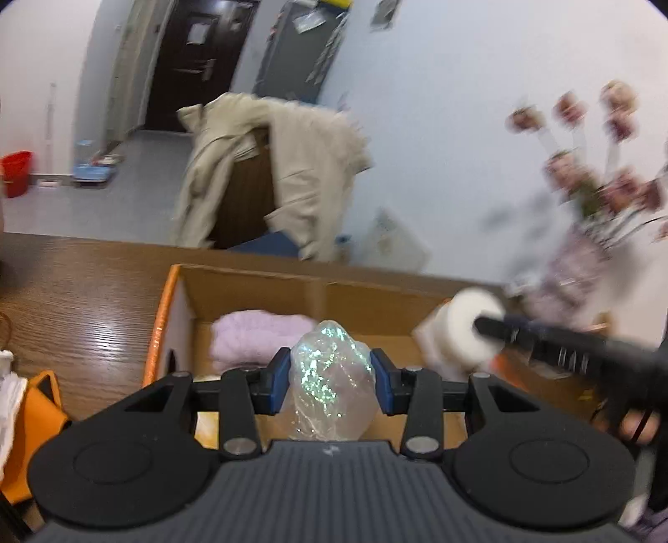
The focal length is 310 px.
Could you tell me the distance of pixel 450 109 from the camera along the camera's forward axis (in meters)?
1.067

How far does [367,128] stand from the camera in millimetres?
1678

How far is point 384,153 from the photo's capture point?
1.502 meters

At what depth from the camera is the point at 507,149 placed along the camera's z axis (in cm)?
82.9

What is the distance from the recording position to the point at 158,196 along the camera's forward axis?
2.100 m

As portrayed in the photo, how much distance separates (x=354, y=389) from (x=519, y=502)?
4.40 inches

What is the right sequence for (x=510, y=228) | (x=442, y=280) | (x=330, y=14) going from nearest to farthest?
1. (x=442, y=280)
2. (x=510, y=228)
3. (x=330, y=14)

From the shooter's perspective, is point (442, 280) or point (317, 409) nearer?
point (317, 409)

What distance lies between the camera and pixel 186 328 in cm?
27.6

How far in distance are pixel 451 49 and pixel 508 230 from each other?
88.3cm

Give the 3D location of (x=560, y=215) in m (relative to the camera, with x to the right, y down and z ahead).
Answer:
(0.615, -0.172, 0.670)

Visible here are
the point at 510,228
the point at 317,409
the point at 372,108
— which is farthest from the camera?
the point at 372,108

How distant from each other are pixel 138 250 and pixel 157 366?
0.859ft

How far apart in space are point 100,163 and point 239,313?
267.9 centimetres

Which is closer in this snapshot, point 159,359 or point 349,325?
point 159,359

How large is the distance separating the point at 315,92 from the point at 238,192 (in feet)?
7.049

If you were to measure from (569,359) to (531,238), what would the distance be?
77.1 centimetres

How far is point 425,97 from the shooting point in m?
1.210

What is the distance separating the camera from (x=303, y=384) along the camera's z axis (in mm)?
143

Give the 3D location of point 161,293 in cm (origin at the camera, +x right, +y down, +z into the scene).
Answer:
(-20.1, 1.7, 32.5)

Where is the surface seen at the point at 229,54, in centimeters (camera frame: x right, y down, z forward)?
(-140.0, -304.0, 324.7)

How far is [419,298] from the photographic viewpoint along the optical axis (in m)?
0.377

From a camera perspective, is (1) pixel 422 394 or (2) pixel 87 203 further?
(2) pixel 87 203
